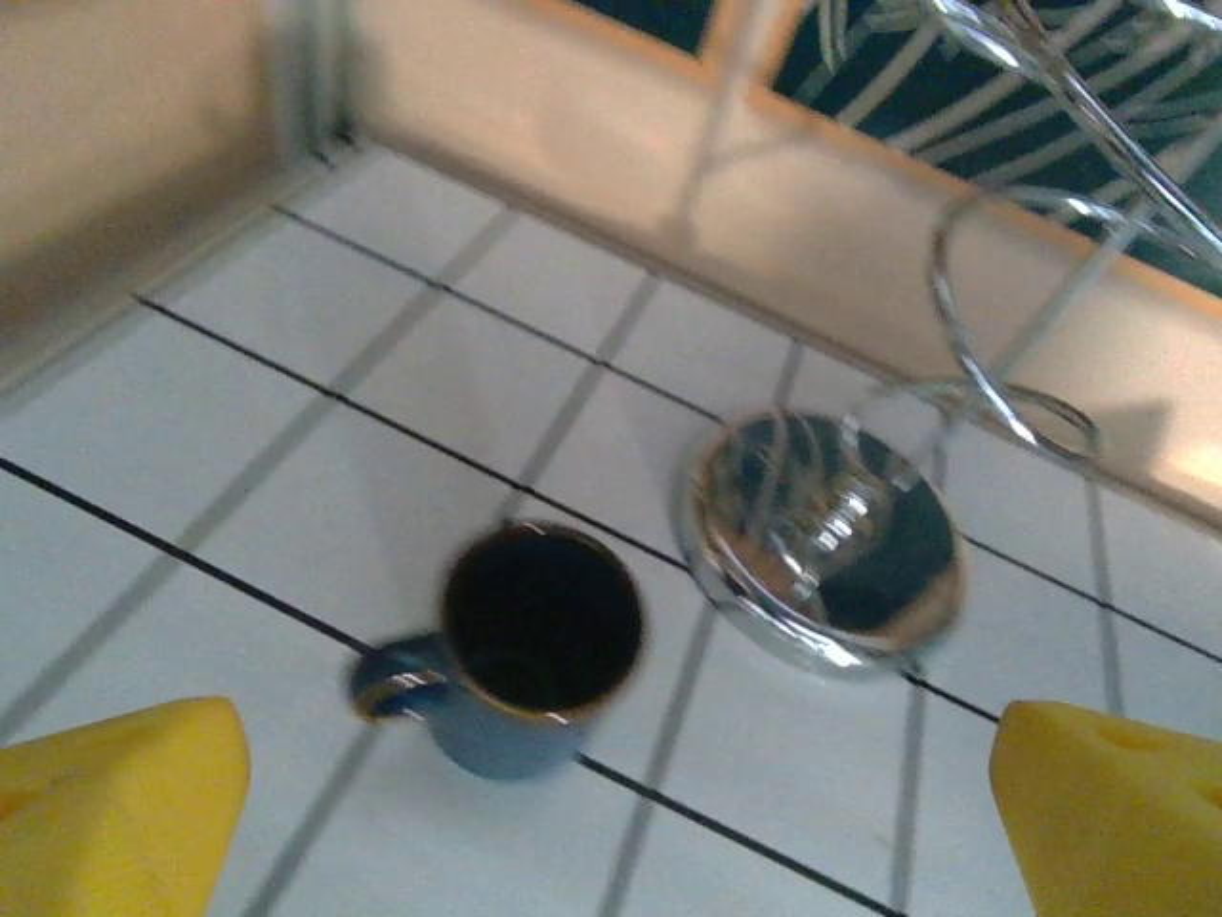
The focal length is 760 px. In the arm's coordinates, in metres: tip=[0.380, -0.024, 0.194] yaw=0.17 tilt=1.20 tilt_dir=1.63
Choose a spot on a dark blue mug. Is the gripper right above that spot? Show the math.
Dark blue mug: pixel (537, 644)
Spot straight below the gripper: below the image
Gap right in the image ~ 0.019 m
Gap up in the image ~ 0.097 m
Image right, in the arm's axes = (cos(yaw), sin(yaw)) = (cos(0.17), sin(0.17)) = (0.986, 0.169)
Image up, in the arm's axes = (-sin(yaw), cos(yaw)) = (-0.169, 0.986)
Move = gap right * image right + gap up * image up = 0.019 * (0.986, 0.169) + 0.097 * (-0.169, 0.986) = (0.002, 0.099) m
Target = tip + move = (0.380, -0.024) + (0.002, 0.099) = (0.382, 0.075) m
Distance to move = sqrt(0.002**2 + 0.099**2) = 0.099 m
Lined up (within 0.02 m)? 0.099 >= 0.02, so no
